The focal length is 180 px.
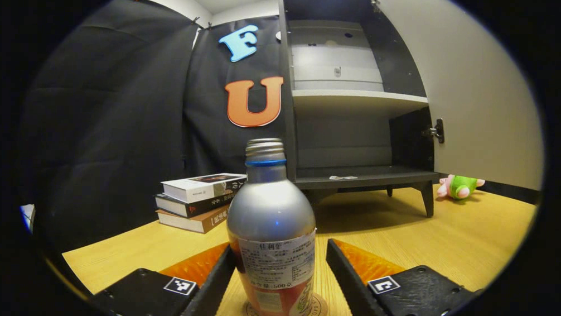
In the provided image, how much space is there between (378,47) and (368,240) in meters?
0.74

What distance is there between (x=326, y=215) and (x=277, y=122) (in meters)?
0.52

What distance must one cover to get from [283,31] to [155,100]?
0.71m

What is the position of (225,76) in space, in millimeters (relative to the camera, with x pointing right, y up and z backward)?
(-299, 506, -846)

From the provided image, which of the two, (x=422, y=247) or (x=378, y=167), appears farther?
(x=378, y=167)

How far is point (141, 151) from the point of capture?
0.62 metres

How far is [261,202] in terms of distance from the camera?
11.1 centimetres

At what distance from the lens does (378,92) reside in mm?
308

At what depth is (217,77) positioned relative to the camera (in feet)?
2.78

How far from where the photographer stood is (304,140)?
23.20 inches

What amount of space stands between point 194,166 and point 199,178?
363mm

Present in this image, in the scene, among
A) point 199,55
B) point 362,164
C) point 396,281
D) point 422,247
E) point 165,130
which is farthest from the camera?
point 199,55

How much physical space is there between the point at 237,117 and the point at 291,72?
0.52 meters

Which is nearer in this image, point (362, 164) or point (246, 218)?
point (246, 218)

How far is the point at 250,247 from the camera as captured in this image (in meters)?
0.10

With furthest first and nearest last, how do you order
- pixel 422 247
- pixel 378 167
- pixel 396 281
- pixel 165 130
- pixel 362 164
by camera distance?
1. pixel 165 130
2. pixel 362 164
3. pixel 378 167
4. pixel 422 247
5. pixel 396 281

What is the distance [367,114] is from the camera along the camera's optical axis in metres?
0.48

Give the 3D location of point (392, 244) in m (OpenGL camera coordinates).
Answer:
(0.211, -0.182, -0.248)

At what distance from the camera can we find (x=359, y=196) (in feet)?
1.97

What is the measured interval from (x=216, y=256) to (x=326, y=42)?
2.738 feet

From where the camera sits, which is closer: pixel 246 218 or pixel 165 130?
pixel 246 218

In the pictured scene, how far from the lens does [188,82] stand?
2.811 feet

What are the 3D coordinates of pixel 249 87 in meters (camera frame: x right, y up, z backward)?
(-0.156, 0.399, -0.822)
